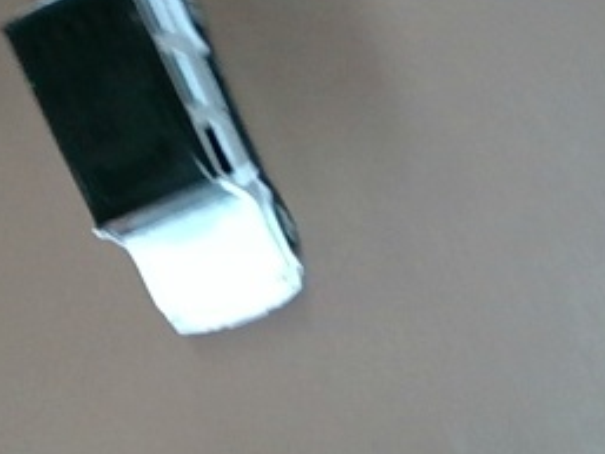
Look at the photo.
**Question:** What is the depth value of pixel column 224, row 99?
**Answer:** 30.7 centimetres.

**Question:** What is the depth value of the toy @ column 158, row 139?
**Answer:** 27.1 centimetres.

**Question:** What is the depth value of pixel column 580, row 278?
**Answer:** 31.6 centimetres.

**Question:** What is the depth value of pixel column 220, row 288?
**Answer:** 30.1 centimetres.

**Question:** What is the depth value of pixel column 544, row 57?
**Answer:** 29.8 centimetres.

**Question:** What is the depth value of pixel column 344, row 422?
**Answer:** 34.0 centimetres.

